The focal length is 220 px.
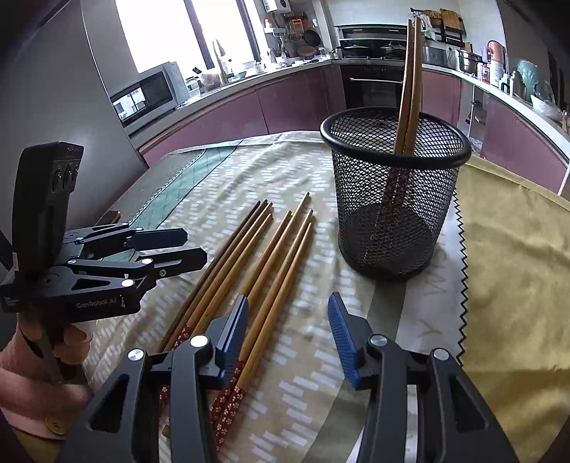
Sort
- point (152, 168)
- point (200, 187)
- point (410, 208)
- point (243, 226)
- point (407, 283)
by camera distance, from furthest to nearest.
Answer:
point (152, 168) > point (200, 187) > point (243, 226) > point (407, 283) > point (410, 208)

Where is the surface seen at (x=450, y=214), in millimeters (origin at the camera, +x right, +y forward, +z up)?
(160, 168, 31)

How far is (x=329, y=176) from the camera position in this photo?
24.3 centimetres

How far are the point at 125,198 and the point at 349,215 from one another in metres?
0.48

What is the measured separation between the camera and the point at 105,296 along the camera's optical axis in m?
0.09

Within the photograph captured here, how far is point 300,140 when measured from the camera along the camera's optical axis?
31.4cm

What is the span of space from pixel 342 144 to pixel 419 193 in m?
0.04

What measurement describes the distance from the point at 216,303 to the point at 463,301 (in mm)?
189

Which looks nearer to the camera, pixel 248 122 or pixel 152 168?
pixel 152 168

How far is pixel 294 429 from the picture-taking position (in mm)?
95

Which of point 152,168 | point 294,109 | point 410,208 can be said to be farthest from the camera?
point 294,109

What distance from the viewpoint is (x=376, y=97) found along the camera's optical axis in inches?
68.41

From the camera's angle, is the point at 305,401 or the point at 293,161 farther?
the point at 293,161

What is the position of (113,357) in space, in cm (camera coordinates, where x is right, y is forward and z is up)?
(-17.0, 14.3, -10.8)

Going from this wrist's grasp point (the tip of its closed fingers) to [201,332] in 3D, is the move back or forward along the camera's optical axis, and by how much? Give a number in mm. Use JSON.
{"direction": "forward", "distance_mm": 19}

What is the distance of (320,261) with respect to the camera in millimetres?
172

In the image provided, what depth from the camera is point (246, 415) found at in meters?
0.11

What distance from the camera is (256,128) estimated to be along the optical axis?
1068 mm

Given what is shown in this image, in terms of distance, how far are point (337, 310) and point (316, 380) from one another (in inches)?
2.00

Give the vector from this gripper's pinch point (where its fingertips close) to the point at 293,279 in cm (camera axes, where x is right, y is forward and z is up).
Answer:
(0.4, 3.7, 1.2)

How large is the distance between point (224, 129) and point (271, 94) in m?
0.48

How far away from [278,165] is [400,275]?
0.22 meters

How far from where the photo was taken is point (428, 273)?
140 millimetres

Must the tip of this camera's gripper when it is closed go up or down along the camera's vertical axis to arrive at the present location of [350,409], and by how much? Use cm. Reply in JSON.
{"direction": "down", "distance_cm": 5.8}

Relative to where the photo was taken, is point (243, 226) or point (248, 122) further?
point (248, 122)

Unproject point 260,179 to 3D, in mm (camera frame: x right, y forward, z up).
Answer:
(-34, 273, 87)

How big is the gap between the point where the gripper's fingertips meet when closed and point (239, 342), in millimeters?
42
